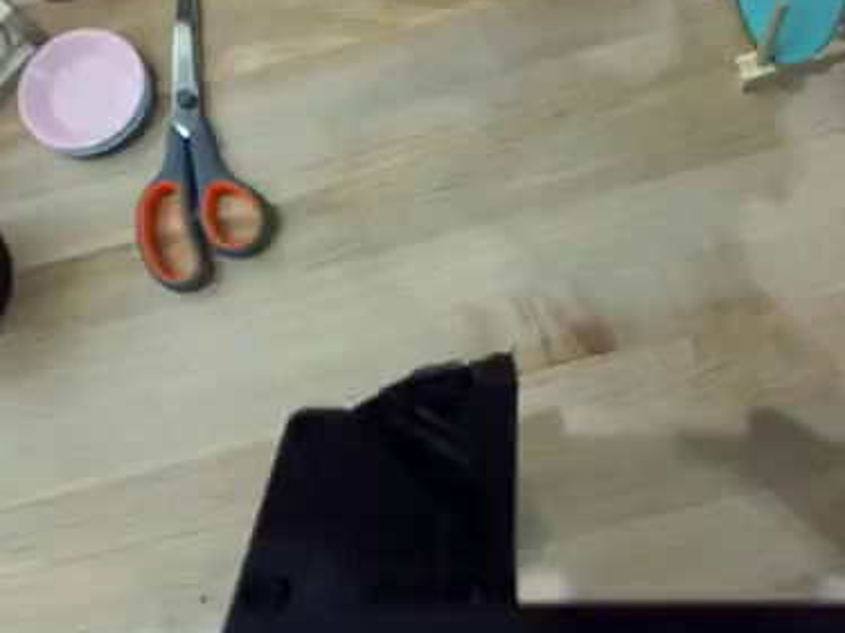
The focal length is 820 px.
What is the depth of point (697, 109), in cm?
48.3
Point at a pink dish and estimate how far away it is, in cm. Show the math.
Position in the image: (84, 77)
Edges: (19, 91), (147, 91)
Size in pixels = 147 - 19 = 128 px
Actual size ≈ 8.2 cm
Depth = focal length × actual size / size in pixels = 820 × 8.2 / 128 = 52.5 cm
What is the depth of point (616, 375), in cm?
45.2
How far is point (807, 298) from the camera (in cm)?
45.3
